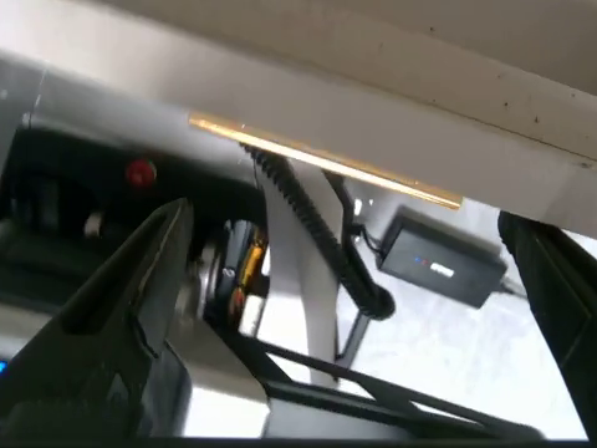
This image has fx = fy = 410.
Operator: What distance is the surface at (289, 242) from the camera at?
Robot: 0.450 m.
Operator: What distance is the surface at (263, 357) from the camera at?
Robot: 0.274 m.
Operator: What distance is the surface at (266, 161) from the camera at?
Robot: 0.398 m.
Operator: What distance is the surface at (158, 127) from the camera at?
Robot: 0.414 m.
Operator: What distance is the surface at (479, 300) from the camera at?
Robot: 0.717 m.
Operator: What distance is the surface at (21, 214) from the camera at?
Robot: 0.452 m.
